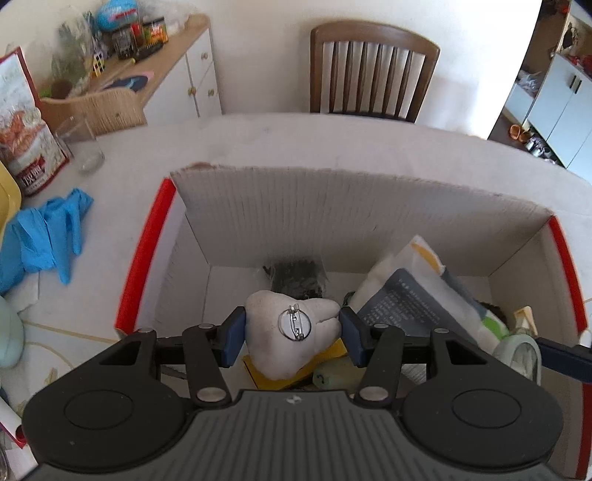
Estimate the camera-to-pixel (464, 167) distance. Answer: 12.5 inches
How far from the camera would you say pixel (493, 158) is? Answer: 13.2 inches
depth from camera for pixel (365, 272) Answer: 9.1 inches
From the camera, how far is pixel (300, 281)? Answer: 8.1 inches
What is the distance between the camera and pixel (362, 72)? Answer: 31.9 inches
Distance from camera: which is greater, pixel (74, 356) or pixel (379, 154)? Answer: pixel (379, 154)
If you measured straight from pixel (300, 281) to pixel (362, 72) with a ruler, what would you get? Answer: 35.8 inches
